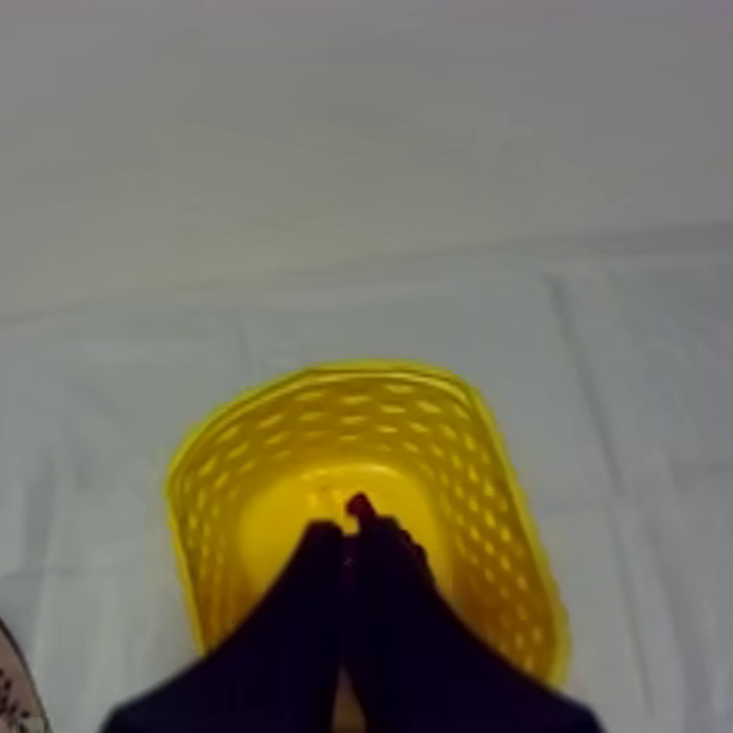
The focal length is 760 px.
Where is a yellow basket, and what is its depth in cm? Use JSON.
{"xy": [375, 427], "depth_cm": 44.8}
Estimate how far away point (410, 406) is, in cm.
42.6
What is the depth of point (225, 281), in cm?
54.9
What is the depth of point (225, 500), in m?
0.445
